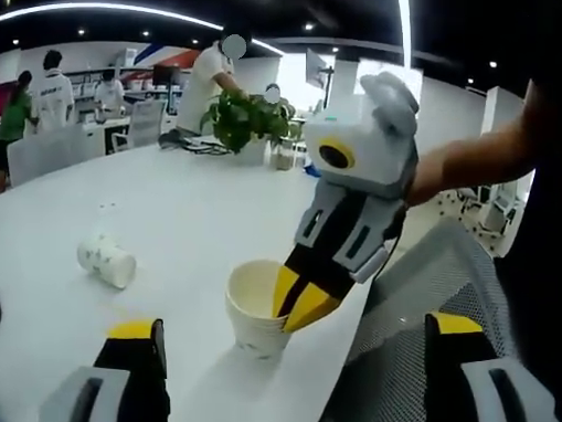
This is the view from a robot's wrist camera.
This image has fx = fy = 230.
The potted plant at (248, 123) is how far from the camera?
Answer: 80.2cm
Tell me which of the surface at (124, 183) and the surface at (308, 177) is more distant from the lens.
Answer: the surface at (308, 177)
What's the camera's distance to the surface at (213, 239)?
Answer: 43.9cm
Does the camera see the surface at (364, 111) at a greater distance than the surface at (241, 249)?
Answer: no
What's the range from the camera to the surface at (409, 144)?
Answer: 14.2cm
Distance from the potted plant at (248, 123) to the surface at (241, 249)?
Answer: 54.3cm
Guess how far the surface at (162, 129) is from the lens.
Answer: 229.3cm
